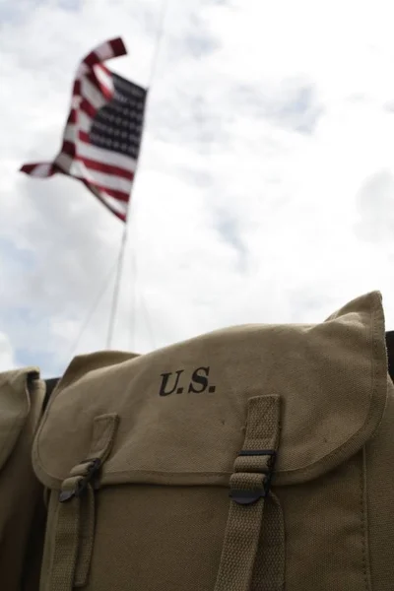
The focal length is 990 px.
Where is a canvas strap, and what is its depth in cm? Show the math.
Pixel: (76, 514)
Edge pixels: (54, 589), (103, 416)
Size in pixels = sqrt((103 - 54)^2 + (589 - 416)^2) = 180 px
Real size: about 15.8 cm
Distance from the camera = focal length * real size / size in pixels = 990 * 15.8 / 180 = 86.9 cm
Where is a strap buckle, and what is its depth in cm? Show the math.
Pixel: (252, 472)
Edge pixels: (242, 504), (267, 449)
Size in pixels = sqrt((267 - 242)^2 + (504 - 449)^2) = 60 px
Real size: about 4.9 cm
Distance from the camera = focal length * real size / size in pixels = 990 * 4.9 / 60 = 80.8 cm
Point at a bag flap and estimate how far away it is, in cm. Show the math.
Pixel: (217, 395)
Edge pixels: (36, 439), (385, 368)
Size in pixels = sqrt((385 - 36)^2 + (439 - 368)^2) = 356 px
Real size: about 30.6 cm
Distance from the camera = focal length * real size / size in pixels = 990 * 30.6 / 356 = 85.1 cm
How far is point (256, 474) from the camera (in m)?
0.808
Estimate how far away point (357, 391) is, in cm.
81.3
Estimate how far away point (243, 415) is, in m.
0.841
